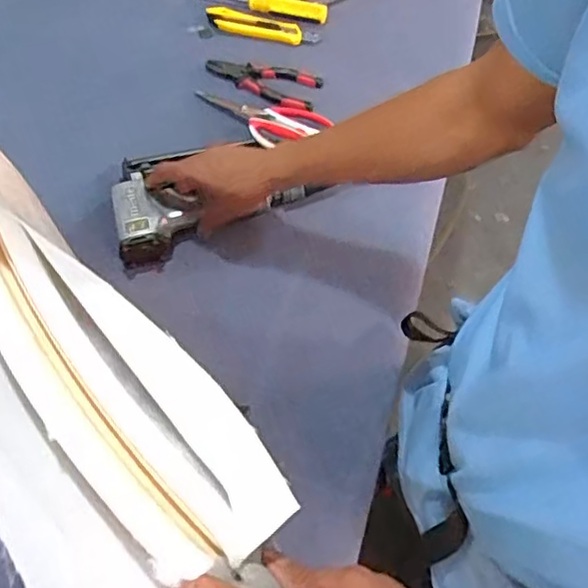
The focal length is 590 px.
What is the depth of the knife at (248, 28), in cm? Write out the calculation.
Edge pixels: (206, 15), (304, 39)
True size across the line of sight ≈ 14.3 cm
Size in pixels = √((304 − 206)² + (39 − 15)²) = 101 px
Depth = focal length × true size / size in pixels = 590 × 14.3 / 101 = 83.5 cm
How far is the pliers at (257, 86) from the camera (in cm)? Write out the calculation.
Edge pixels: (204, 65), (322, 86)
True size across the line of sight ≈ 16.0 cm
Size in pixels = √((322 − 204)² + (86 − 65)²) = 120 px
Depth = focal length × true size / size in pixels = 590 × 16.0 / 120 = 78.7 cm
